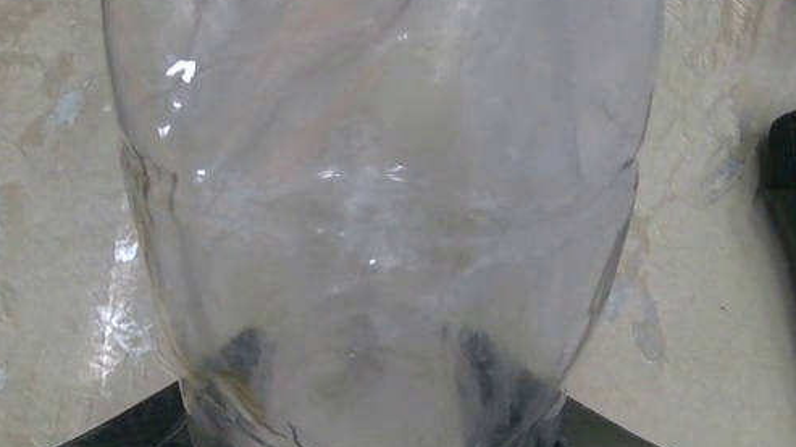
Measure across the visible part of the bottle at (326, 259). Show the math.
True span ≈ 19.6 cm
Endpoints: (146, 259), (617, 259)
Span in the image = 617 − 146 = 471 px
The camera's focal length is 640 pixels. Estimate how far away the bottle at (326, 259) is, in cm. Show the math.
Distance from the camera = focal length × true span / span in the image = 640 × 19.6 / 471 = 26.6 cm
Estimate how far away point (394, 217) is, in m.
0.269
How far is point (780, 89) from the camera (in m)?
0.277
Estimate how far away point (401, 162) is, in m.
0.266
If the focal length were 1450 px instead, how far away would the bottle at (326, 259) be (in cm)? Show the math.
Distance from the camera = focal length × true span / span in the image = 1450 × 19.6 / 471 = 60.3 cm
